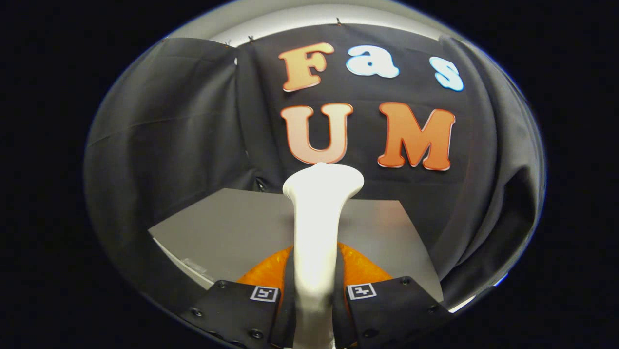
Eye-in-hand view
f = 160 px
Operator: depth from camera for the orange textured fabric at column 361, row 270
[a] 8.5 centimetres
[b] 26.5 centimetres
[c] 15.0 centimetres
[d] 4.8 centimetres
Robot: a
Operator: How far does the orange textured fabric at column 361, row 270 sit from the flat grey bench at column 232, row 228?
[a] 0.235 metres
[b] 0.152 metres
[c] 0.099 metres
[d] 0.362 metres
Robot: a
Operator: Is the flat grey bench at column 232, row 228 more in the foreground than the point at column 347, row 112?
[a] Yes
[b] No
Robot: a
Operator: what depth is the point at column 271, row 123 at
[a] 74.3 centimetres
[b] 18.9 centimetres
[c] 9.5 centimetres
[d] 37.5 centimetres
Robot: a
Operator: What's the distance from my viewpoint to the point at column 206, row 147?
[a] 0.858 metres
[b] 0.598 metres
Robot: b
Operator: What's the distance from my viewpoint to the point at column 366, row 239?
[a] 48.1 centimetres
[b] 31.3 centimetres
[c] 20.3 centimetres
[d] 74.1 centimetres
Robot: c
